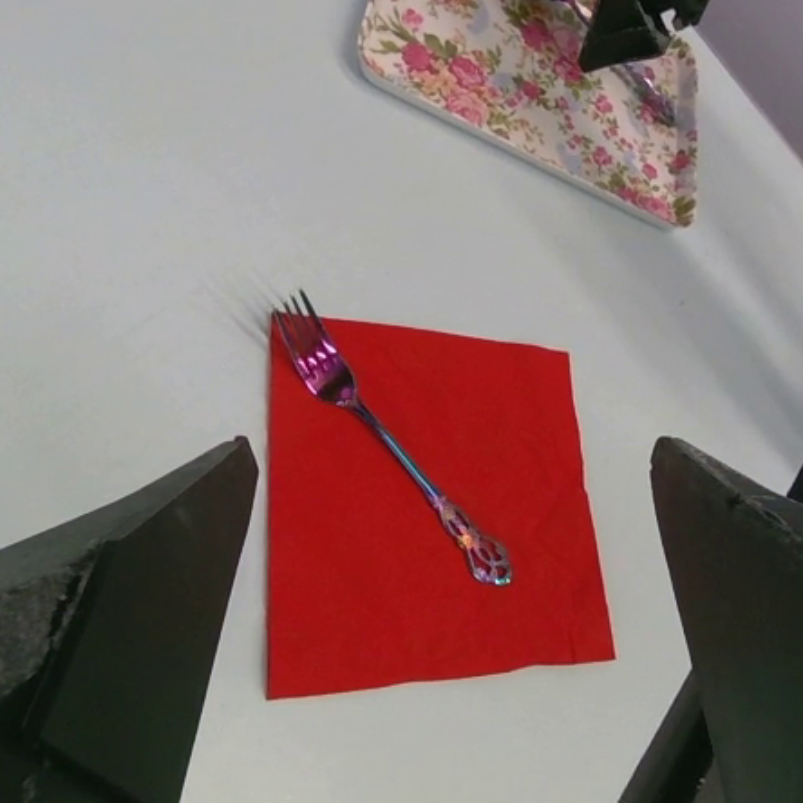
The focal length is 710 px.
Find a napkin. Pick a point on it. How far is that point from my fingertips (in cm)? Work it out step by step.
Where the fingertips would meet: at (449, 458), depth ≈ 14.9 cm
Napkin: at (416, 550), depth ≈ 39.0 cm
Forward = object depth − fingertip depth = 39.0 − 14.9 = 24.1 cm
Right of the fingertips ≈ -2.1 cm
Down from the fingertips ≈ 8.0 cm
Distance = √(forward² + right² + down²) = √(24.1² + (-2.1)² + 8.0²) = 25.5 cm
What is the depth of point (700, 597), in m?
0.122
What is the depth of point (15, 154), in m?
0.355
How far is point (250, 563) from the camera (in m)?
0.349
